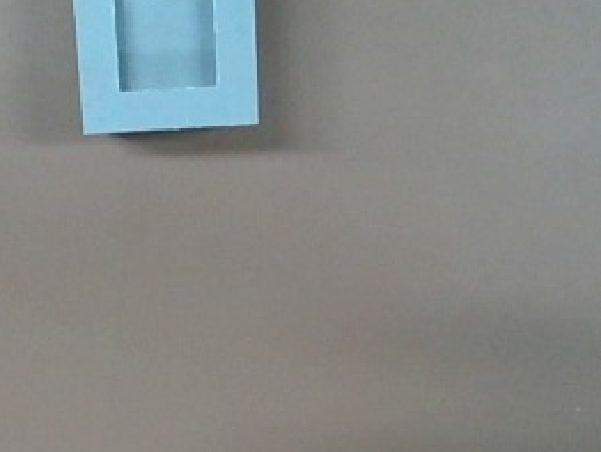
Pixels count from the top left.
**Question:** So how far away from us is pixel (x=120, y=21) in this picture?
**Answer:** Maybe 45.7 centimeters.

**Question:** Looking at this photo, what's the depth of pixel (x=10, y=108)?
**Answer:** Approximately 52.0 centimeters.

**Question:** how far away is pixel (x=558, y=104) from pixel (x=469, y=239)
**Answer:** It's about 9.3 centimeters.

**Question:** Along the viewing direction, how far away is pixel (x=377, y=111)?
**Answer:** Looks like 54.5 centimeters.

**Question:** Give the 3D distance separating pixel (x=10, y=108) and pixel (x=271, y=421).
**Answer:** Approximately 25.4 centimeters.

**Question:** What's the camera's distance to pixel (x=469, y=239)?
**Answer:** 56.1 centimeters from the camera.

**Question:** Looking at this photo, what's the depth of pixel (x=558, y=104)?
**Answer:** The depth is 55.7 centimeters.

